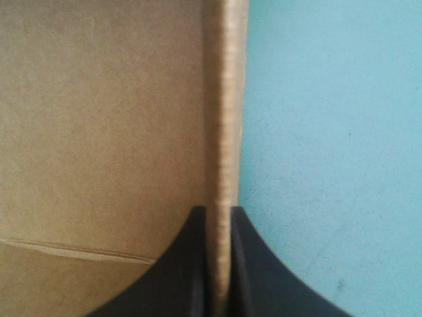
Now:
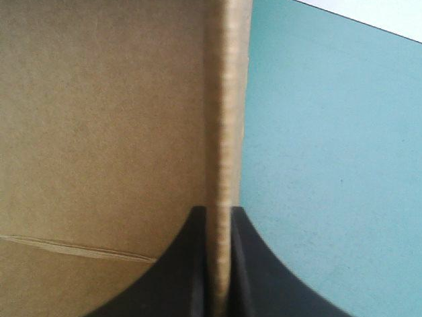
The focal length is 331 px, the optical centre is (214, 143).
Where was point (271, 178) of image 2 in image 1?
[274, 135]
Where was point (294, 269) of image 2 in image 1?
[299, 227]
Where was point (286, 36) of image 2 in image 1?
out of view
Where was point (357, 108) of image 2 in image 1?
[368, 57]
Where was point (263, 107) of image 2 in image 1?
[266, 59]
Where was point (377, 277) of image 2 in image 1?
[385, 233]
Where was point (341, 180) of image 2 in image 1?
[349, 135]
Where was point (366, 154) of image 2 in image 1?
[377, 106]
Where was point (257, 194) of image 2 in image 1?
[260, 153]
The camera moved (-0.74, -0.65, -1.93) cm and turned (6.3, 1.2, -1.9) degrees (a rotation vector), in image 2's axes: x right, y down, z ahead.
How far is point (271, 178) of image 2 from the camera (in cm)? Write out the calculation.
Match in image 1: (274, 135)
Lens distortion: small
Corrected for the turn = (274, 135) rotated by (-6.3, -1.2, 1.9) degrees = (267, 173)
Shift in y = 173 - 178 = -5 px, too small to triangulate
Depth by eye ~ 37.4 cm
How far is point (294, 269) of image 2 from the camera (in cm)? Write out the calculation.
Match in image 1: (299, 227)
Lens distortion: small
Corrected for the turn = (299, 227) rotated by (-6.3, -1.2, 1.9) degrees = (291, 269)
Shift in x = 291 - 294 = -3 px, too small to triangulate
Depth by eye ~ 34.1 cm
